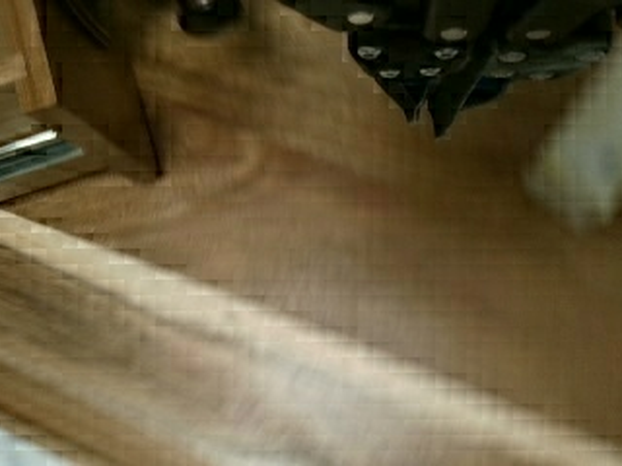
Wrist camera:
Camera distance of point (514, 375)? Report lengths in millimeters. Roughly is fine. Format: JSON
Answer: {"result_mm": 254}
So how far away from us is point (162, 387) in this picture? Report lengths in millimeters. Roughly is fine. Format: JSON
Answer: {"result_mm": 267}
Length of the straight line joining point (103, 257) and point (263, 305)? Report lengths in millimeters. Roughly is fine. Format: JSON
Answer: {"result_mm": 78}
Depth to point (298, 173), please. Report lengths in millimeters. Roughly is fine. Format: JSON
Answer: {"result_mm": 277}
